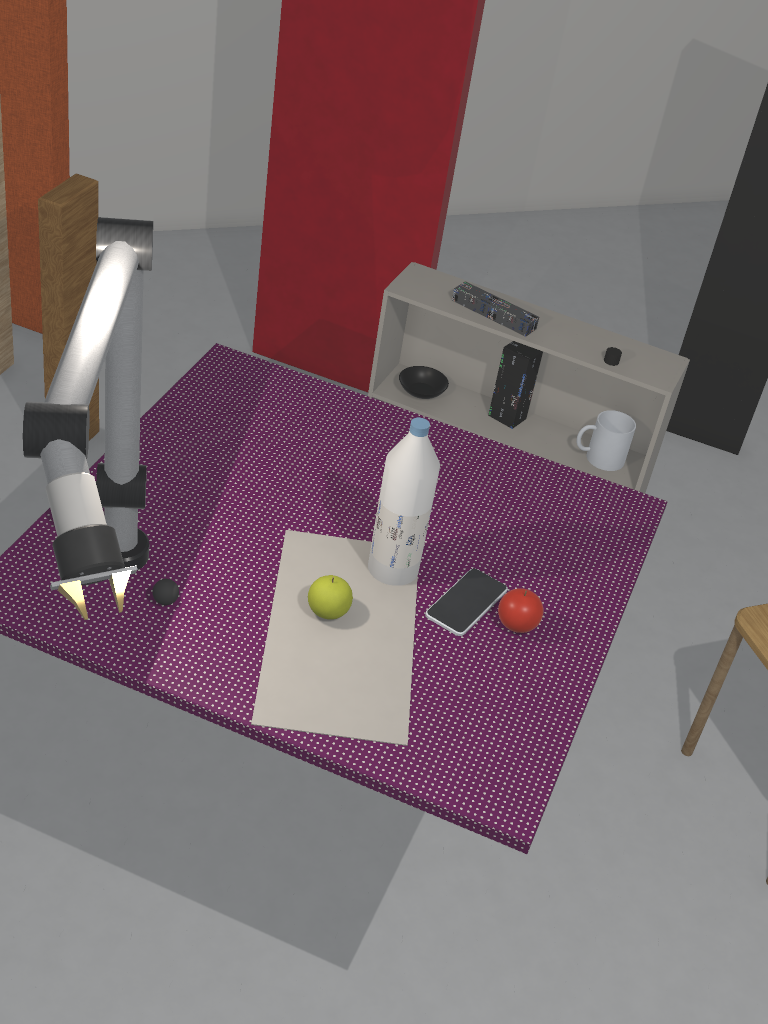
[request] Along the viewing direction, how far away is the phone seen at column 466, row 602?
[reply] 2.25 m
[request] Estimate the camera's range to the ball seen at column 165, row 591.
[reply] 2.14 m
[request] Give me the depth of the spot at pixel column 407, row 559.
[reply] 2.24 m
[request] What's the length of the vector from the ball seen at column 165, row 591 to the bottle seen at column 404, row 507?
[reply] 0.41 m
